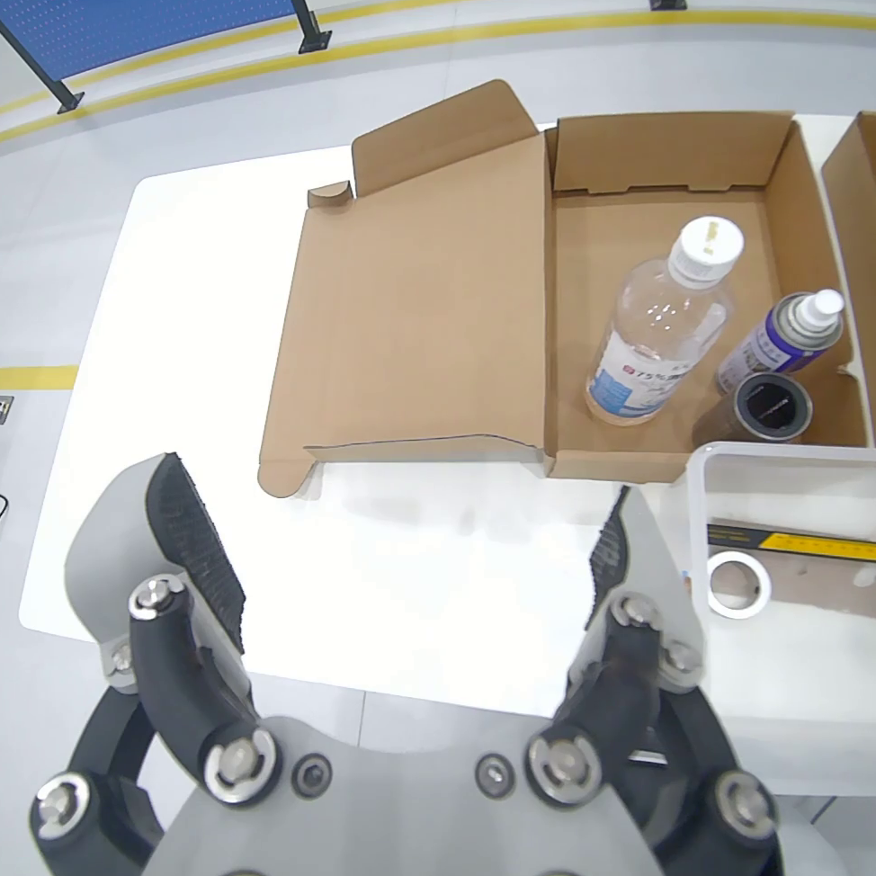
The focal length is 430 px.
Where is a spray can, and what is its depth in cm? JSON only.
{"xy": [801, 325], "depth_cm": 26.5}
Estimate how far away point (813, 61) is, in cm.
128.3
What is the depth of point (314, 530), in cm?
40.5
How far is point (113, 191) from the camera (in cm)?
178.9
